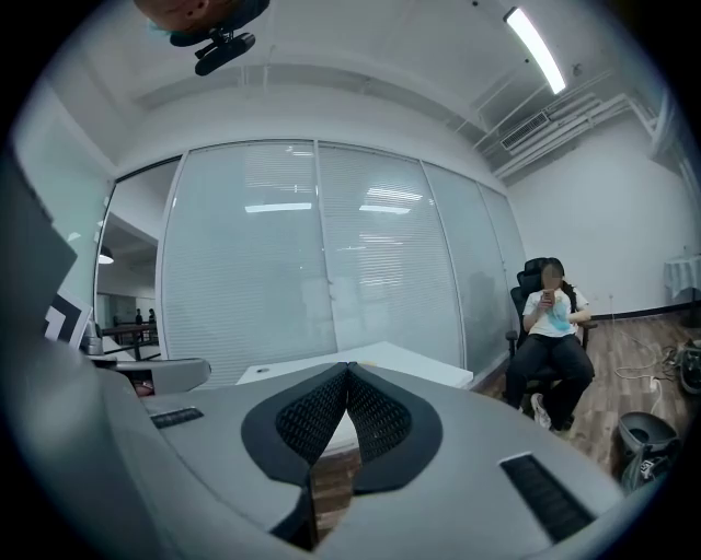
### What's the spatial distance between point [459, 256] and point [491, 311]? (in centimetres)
70.4

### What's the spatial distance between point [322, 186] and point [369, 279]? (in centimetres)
70.5

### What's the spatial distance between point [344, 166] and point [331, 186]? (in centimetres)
23.4

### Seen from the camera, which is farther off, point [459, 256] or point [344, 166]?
point [459, 256]

